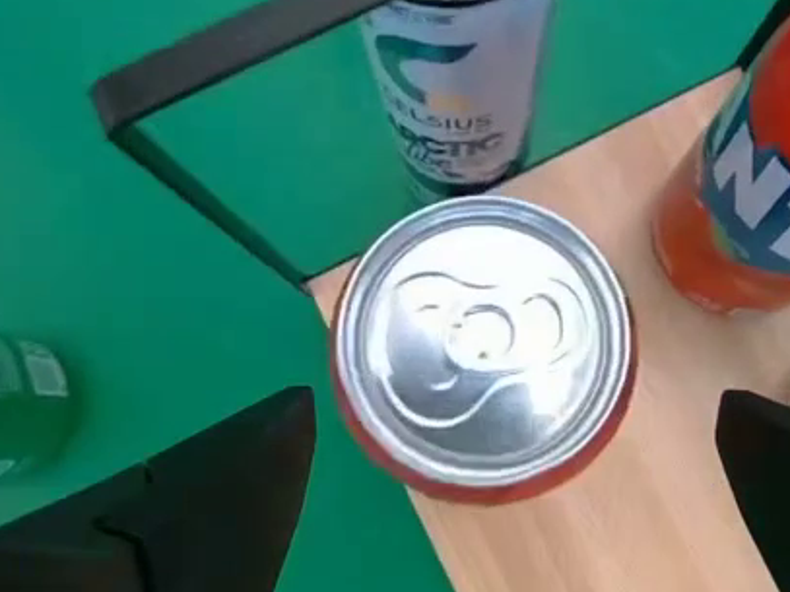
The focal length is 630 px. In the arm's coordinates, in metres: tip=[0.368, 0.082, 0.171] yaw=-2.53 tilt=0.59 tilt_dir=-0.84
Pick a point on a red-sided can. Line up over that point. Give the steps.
Red-sided can: pixel (484, 350)
Spot straight below the gripper: (523, 416)
Offset right in the image ≈ -0.006 m
Offset up in the image ≈ 0.012 m
Image right, in the arm's axes = (cos(yaw), sin(yaw)) = (cos(-2.53), sin(-2.53)) = (-0.819, -0.574)
Image up, in the arm's axes = (-sin(yaw), cos(yaw)) = (0.574, -0.819)
Move = offset right × image right + offset up × image up = -0.006 × (-0.819, -0.574) + 0.012 × (0.574, -0.819) = (0.012, -0.006) m
New position = tip + move = (0.368, 0.082) + (0.012, -0.006) = (0.380, 0.076) m
Length of the move = √(0.012² + (-0.006)²) = 0.013 m
Lined up to begin with (within 0.02 m)? 0.013 < 0.02, so yes
